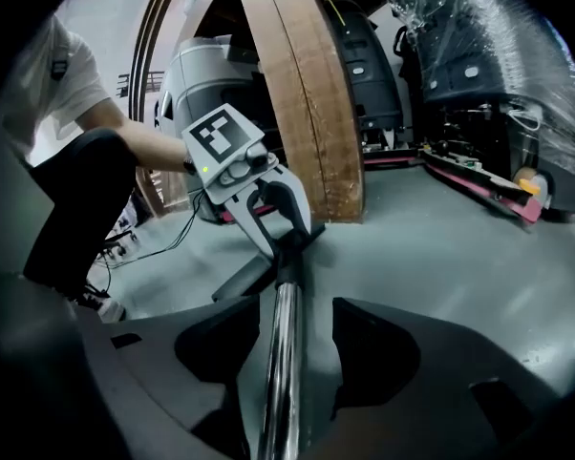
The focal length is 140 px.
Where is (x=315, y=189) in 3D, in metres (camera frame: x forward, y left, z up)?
(0.313, -0.063, 0.091)

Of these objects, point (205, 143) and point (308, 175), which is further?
point (308, 175)

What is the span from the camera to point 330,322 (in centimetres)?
15.9

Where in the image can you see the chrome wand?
(281, 344)

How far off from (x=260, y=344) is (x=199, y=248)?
37.1 cm

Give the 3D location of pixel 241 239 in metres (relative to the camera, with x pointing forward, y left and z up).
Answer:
(0.402, 0.132, -0.026)

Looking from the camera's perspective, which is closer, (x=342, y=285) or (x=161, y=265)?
(x=342, y=285)

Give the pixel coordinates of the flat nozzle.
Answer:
(237,282)

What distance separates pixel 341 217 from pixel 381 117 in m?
0.669

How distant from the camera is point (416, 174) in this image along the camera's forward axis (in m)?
0.501

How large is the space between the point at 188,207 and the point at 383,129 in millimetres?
1439

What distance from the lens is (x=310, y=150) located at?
267 millimetres

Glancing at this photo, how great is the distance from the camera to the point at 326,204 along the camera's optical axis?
32.1 centimetres

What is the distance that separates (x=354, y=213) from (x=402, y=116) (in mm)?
754

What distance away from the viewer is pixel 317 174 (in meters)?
0.290

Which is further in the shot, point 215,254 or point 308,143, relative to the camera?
point 215,254

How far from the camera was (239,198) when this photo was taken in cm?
17.6

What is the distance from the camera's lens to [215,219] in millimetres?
523

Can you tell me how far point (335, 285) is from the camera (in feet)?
0.663
